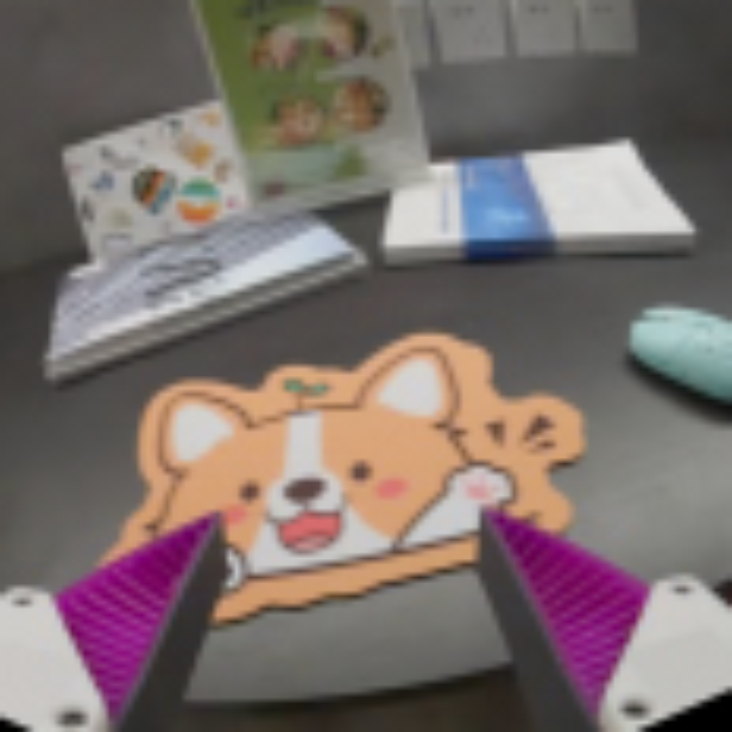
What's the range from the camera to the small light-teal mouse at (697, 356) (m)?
approximately 0.300 metres
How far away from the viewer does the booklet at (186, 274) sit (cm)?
approximately 53.1 centimetres
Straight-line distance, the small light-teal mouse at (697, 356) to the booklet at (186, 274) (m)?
approximately 0.460 metres
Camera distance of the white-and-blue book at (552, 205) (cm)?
approximately 50.8 centimetres
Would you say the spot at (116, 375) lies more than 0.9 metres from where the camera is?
no
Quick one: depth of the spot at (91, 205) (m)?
approximately 0.592 metres
